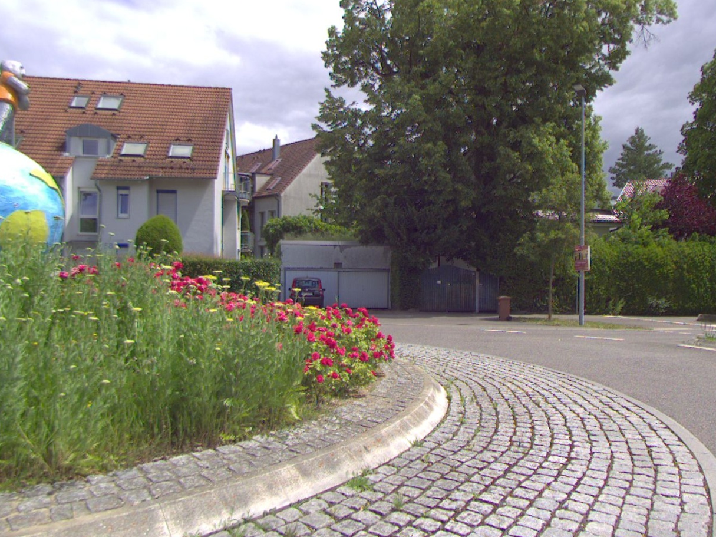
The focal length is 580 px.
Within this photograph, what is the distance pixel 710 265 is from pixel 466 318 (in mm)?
15048

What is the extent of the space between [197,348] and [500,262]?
23155 mm

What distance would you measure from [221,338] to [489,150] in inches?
1004

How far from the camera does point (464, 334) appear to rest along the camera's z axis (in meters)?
15.2

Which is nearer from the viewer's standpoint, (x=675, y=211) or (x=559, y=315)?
(x=559, y=315)

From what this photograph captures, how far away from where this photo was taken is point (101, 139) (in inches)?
1183

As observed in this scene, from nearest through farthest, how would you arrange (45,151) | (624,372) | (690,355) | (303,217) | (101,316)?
1. (101,316)
2. (624,372)
3. (690,355)
4. (45,151)
5. (303,217)

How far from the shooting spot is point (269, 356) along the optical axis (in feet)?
15.5

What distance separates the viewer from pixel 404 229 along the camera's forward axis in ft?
83.2

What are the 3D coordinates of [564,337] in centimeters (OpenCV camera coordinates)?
(524, 168, 1433)

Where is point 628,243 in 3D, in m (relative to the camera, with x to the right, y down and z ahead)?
(13.23, -1.18, 27.52)

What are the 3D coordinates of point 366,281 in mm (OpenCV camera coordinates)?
(521, 672, 31419)

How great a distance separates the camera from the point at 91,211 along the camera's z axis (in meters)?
30.1

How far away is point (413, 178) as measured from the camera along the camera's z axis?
83.2ft

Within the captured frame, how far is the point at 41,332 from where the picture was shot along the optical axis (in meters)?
4.46

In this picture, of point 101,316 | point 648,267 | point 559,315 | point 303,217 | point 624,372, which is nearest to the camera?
point 101,316

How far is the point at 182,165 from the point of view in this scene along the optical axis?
97.6 feet

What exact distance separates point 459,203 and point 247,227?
77.4 ft

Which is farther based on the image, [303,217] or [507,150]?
[303,217]

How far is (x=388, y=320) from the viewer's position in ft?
66.3

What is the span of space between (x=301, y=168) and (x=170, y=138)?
18.6 metres

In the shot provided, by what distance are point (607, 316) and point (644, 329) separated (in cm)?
583

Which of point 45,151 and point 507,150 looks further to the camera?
point 45,151
